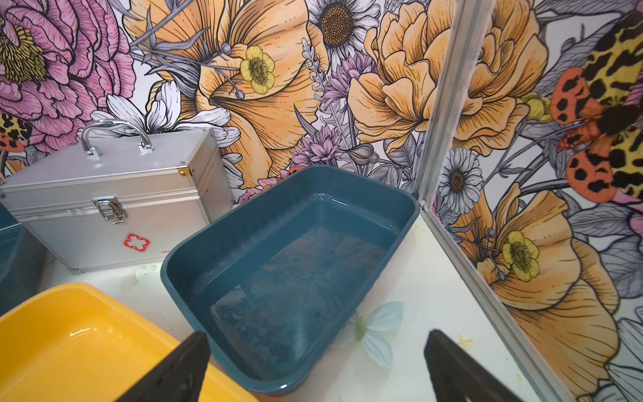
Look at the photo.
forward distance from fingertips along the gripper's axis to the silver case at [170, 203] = 0.243 meters.
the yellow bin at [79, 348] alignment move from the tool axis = Left by 0.295 meters, down by 0.179 meters.
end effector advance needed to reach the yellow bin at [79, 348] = 0.112 meters.
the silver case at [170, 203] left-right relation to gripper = Left.
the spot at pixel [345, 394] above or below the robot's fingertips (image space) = Below.
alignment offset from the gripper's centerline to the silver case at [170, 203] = Left by 0.221 meters, down by 0.055 meters.
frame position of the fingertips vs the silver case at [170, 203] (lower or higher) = Lower.
